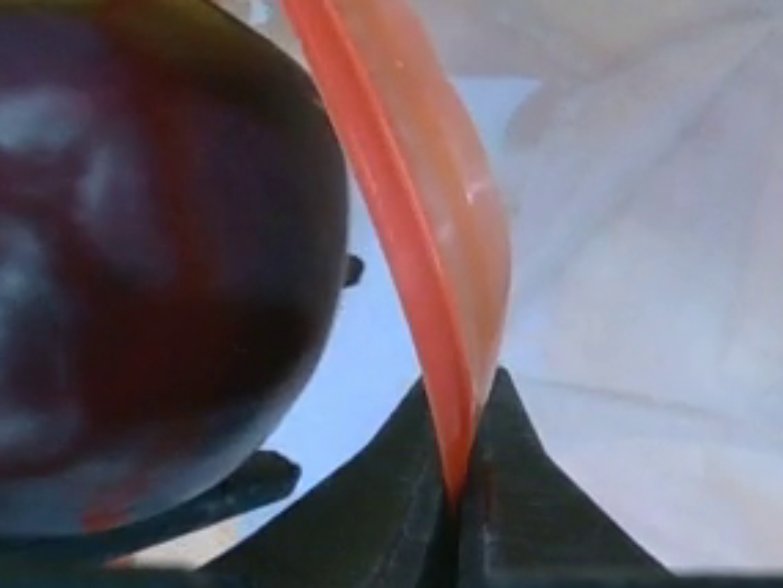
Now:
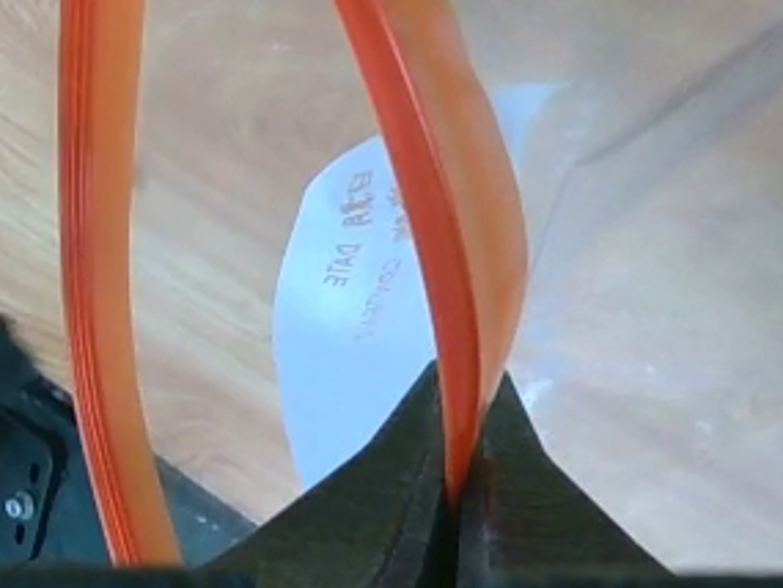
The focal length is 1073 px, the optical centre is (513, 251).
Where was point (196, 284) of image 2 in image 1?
out of view
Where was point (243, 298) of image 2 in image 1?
out of view
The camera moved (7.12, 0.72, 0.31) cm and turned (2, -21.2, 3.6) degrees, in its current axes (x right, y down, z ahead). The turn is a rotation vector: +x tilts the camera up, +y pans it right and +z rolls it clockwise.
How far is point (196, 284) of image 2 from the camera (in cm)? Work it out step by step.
In image 1: out of view, so can't triangulate
Depth by eye ≈ 46.5 cm
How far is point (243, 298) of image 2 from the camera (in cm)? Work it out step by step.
In image 1: out of view, so can't triangulate
Depth by eye ≈ 45.3 cm
